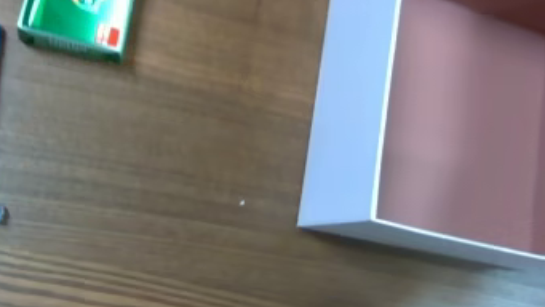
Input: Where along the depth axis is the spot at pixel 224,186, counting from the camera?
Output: 0.32 m
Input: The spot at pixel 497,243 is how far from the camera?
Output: 0.38 m
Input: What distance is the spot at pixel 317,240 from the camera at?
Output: 0.34 m
